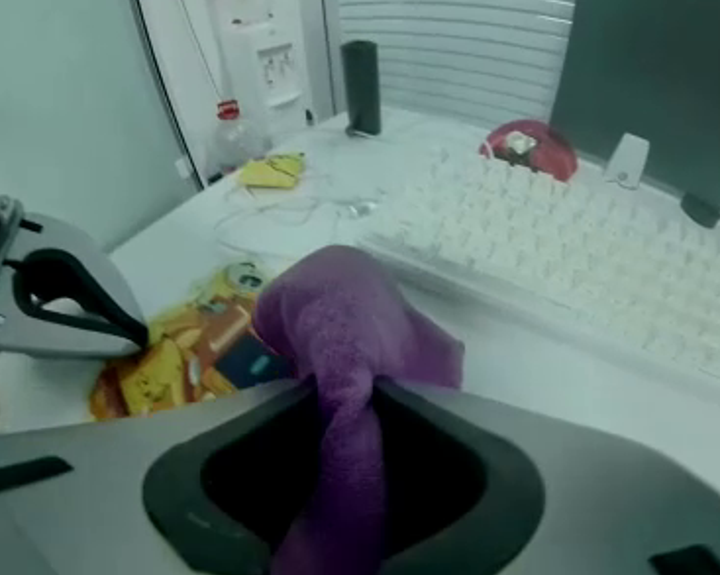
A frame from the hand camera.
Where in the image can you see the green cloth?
I don't see a green cloth.
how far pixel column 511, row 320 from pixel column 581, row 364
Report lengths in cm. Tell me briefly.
Just about 5.5 cm.
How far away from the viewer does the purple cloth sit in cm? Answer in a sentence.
It's 12.3 cm away.
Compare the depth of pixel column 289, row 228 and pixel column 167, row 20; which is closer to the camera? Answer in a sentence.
Pixel column 289, row 228 is the nearer one.
